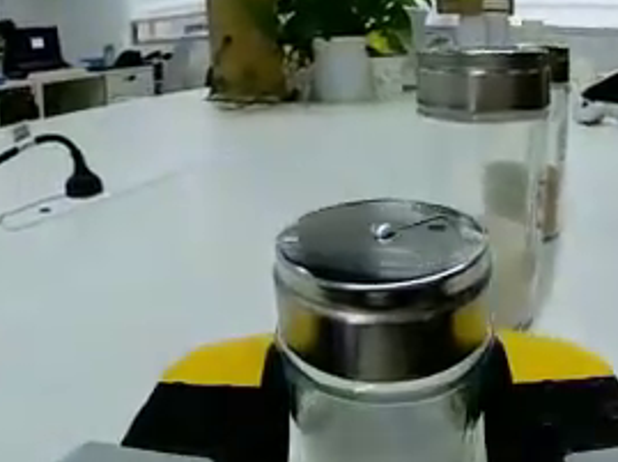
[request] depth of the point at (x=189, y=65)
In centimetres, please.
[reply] 308.7 cm
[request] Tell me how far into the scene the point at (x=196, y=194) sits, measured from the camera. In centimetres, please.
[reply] 41.3 cm
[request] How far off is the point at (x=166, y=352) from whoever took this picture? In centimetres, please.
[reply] 20.3 cm
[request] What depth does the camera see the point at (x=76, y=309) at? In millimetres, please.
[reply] 235 mm
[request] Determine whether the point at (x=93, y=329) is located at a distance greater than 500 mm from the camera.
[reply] No
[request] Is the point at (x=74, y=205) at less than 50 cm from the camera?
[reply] Yes
